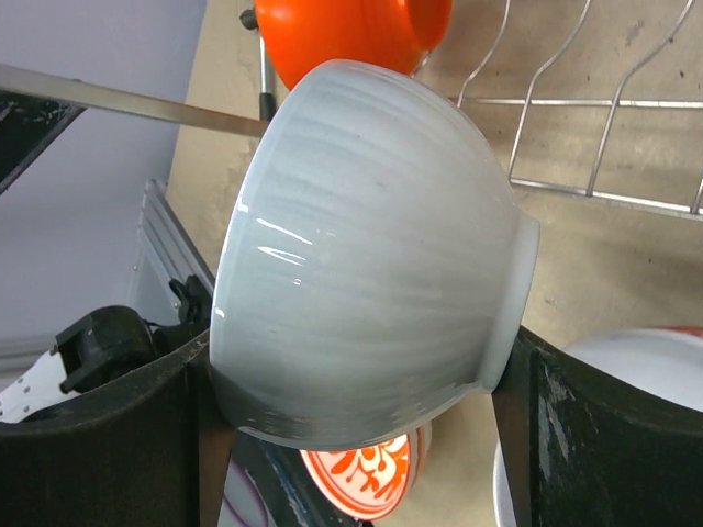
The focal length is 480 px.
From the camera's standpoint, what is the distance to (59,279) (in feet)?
2.351

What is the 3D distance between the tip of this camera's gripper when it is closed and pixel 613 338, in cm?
8.3

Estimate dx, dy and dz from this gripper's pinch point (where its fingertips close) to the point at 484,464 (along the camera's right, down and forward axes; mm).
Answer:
(78, 108, 141)

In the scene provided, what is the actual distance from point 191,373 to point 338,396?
0.102ft

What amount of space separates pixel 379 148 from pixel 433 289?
3.2cm

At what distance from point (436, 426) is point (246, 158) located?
32.5 centimetres

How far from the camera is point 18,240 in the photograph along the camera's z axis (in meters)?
0.650

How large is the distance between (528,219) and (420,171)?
3.4 cm

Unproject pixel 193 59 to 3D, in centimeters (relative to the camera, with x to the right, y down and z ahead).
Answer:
(-20.1, -26.1, 62.1)

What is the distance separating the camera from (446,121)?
0.111m

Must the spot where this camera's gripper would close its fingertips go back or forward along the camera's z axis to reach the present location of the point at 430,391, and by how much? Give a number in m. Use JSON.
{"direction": "back", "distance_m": 0.038}

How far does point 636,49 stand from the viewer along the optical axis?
218 millimetres

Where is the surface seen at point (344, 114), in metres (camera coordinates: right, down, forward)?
(-0.001, -0.032, 0.103)

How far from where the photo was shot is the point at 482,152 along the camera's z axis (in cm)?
11.5

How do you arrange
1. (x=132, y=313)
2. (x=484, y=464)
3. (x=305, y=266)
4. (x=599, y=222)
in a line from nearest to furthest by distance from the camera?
(x=305, y=266), (x=599, y=222), (x=484, y=464), (x=132, y=313)

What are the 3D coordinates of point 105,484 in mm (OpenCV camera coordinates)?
(-34, 31, 66)

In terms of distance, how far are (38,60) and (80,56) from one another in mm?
42

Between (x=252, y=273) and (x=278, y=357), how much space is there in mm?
18

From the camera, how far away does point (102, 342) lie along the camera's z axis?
1.452 ft

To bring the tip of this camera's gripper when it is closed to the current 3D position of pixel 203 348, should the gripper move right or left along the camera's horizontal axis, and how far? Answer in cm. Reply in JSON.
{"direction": "left", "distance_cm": 3.9}

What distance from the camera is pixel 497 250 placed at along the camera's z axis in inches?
4.30

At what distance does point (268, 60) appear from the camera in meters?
0.450

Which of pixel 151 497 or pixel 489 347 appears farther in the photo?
pixel 489 347

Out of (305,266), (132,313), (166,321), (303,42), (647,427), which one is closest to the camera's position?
(647,427)

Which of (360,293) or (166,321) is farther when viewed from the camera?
(166,321)

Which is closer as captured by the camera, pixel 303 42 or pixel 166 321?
pixel 303 42

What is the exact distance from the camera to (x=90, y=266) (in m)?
0.731
